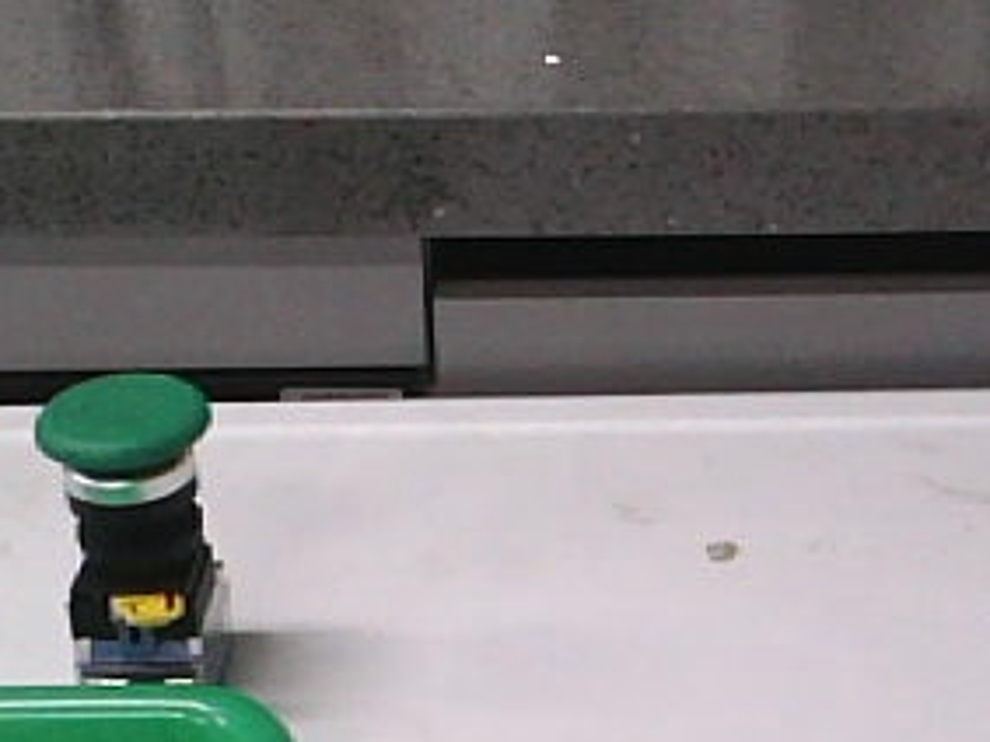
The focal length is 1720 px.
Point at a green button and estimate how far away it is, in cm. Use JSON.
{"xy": [131, 421], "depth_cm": 38.5}
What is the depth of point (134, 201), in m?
0.517
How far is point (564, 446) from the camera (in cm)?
53.1
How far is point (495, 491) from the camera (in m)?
0.506
